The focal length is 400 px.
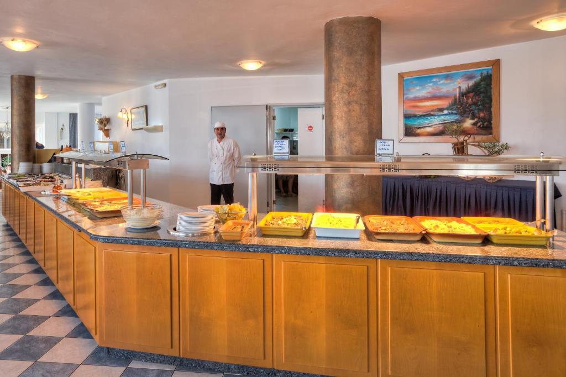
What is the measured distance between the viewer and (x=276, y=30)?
456 centimetres

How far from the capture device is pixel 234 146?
653 centimetres

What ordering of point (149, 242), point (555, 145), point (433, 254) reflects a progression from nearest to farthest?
1. point (433, 254)
2. point (149, 242)
3. point (555, 145)

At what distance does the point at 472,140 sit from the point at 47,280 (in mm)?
5640

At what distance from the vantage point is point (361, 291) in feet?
7.11

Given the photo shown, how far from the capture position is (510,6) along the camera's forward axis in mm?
3865

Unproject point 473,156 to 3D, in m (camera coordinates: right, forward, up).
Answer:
(1.28, 2.66, 0.21)

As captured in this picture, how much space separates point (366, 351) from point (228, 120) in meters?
5.98

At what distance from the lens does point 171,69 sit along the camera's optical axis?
6.84 m

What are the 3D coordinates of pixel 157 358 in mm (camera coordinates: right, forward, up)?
(-797, 2537, -1082)

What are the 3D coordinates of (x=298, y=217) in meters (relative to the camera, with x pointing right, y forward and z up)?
(0.11, 2.71, -0.20)

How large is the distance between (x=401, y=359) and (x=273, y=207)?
18.2 ft

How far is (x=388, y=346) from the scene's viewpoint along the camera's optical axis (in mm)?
2141

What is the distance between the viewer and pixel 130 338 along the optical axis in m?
2.53

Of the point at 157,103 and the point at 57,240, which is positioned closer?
the point at 57,240

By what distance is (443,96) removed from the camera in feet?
19.5

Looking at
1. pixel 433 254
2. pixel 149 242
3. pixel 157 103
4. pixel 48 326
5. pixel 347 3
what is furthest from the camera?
pixel 157 103

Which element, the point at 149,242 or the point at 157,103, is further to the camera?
the point at 157,103

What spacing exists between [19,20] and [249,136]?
4013 mm

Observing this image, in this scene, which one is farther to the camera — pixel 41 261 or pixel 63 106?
pixel 63 106

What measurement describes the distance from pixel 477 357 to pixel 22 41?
581 centimetres

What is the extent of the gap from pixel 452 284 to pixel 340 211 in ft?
6.99

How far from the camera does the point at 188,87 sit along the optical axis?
7660mm
